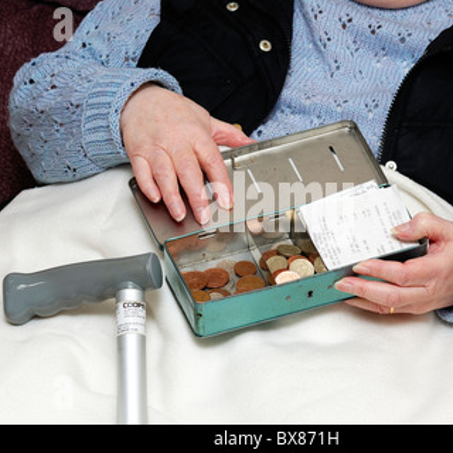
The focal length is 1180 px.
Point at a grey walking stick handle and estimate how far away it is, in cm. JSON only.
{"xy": [77, 285], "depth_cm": 102.1}
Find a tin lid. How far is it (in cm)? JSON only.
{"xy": [276, 179], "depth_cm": 112.0}
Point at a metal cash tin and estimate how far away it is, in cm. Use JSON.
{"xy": [266, 224], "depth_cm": 110.3}
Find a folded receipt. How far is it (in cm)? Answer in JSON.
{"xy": [356, 224], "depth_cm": 107.5}
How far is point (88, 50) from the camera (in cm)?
123.4
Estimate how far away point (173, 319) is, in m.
1.05
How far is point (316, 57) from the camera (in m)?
1.25
